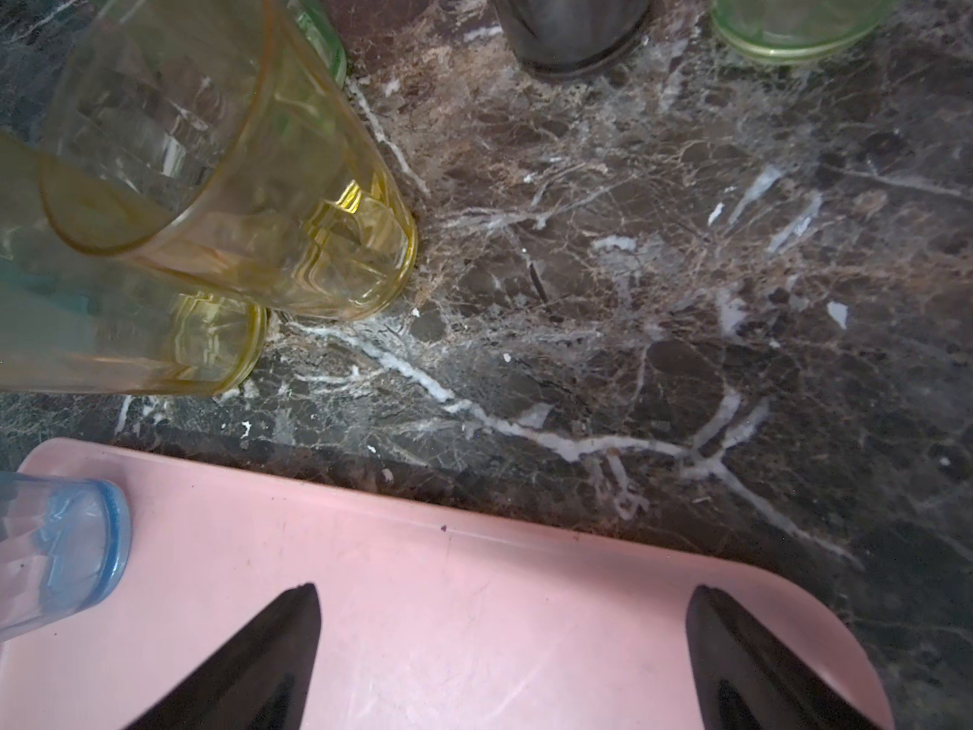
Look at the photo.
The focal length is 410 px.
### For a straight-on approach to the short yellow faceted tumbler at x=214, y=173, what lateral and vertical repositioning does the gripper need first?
Left 6 centimeters, up 8 centimeters

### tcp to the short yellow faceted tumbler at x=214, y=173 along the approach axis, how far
Roughly 4 centimeters

